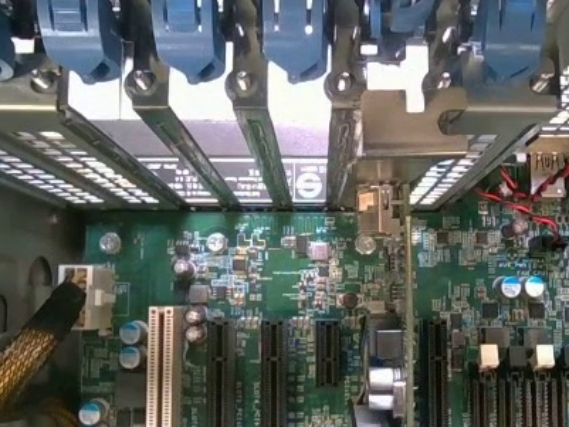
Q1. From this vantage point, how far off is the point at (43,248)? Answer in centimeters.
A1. I'd estimate 21.2 centimeters.

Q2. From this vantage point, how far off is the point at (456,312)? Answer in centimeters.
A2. I'd estimate 21.3 centimeters.

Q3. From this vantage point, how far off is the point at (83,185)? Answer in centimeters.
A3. I'd estimate 18.9 centimeters.

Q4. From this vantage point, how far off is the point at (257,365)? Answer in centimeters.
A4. I'd estimate 21.5 centimeters.

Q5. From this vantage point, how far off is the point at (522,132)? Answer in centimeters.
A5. I'd estimate 12.7 centimeters.

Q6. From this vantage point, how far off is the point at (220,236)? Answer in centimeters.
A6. I'd estimate 22.6 centimeters.

